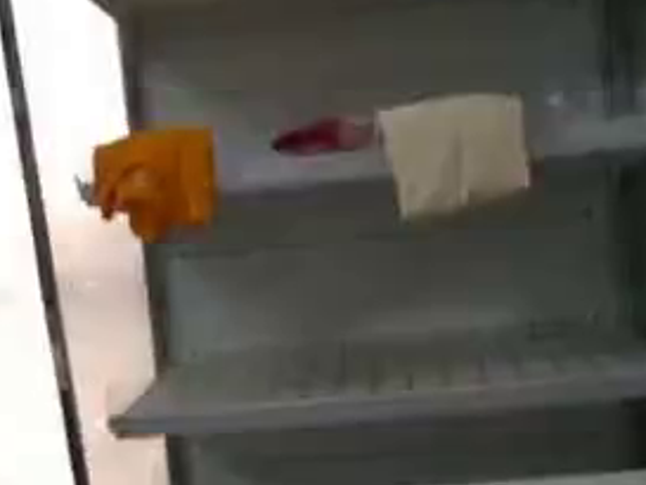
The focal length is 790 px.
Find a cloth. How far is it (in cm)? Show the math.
Position in the image: (455, 138)
Edges: (391, 167), (523, 136)
Apparent span = sqrt((523 - 391)**2 + (167 - 136)**2) = 136 px
Actual span ~ 19.2 cm
Distance = focal length * actual span / apparent span = 790 * 19.2 / 136 = 111.5 cm
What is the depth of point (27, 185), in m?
1.097
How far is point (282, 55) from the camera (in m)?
1.516
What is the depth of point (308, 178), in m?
1.172
